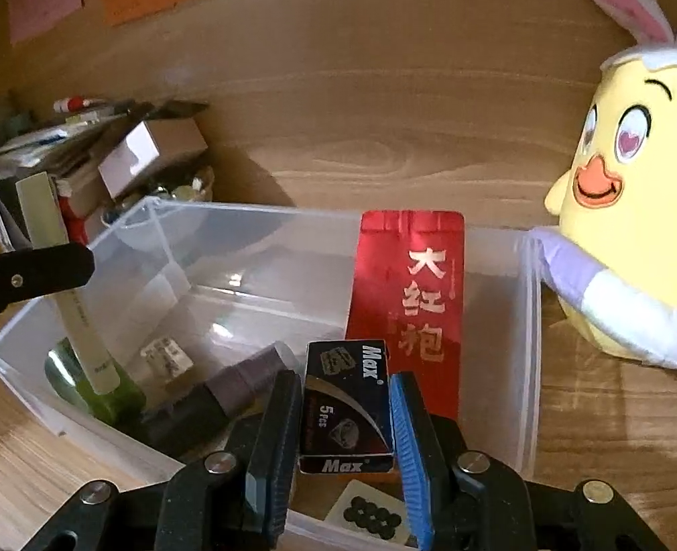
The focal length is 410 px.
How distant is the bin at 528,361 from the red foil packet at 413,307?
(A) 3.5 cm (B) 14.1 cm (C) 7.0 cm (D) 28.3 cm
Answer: (C) 7.0 cm
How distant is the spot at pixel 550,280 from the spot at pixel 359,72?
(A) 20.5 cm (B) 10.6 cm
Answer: (A) 20.5 cm
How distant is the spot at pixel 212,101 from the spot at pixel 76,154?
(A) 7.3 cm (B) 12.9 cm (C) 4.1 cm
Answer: (B) 12.9 cm
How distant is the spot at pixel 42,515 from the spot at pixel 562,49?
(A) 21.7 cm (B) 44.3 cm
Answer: (B) 44.3 cm
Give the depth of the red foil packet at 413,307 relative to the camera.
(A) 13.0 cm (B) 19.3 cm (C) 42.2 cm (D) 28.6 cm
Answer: (B) 19.3 cm
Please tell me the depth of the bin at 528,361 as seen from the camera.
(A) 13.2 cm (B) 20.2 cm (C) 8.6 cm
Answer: (A) 13.2 cm
